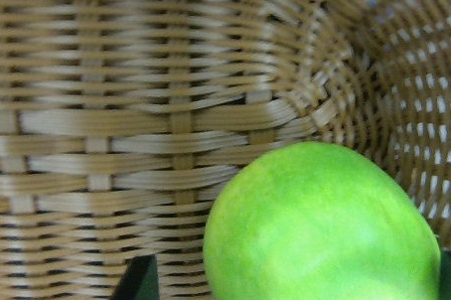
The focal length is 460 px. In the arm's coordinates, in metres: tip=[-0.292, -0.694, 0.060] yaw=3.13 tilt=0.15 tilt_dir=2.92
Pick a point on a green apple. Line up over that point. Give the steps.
Green apple: at (320, 248)
Where the gripper would land: (295, 264)
Offset right in the image ≈ 0.004 m
Offset up in the image ≈ 0.014 m
Image right, in the arm's axes = (cos(yaw), sin(yaw)) = (cos(3.13), sin(3.13)) = (-1.000, 0.012)
Image up, in the arm's axes = (-sin(yaw), cos(yaw)) = (-0.012, -1.000)
Move = offset right × image right + offset up × image up = 0.004 × (-1.000, 0.012) + 0.014 × (-0.012, -1.000) = (-0.004, -0.014) m
New position = tip + move = (-0.292, -0.694) + (-0.004, -0.014) = (-0.296, -0.708) m
Length of the move = √((-0.004)² + (-0.014)²) = 0.015 m
Lined up to begin with (within 0.02 m)? 0.015 < 0.02, so yes
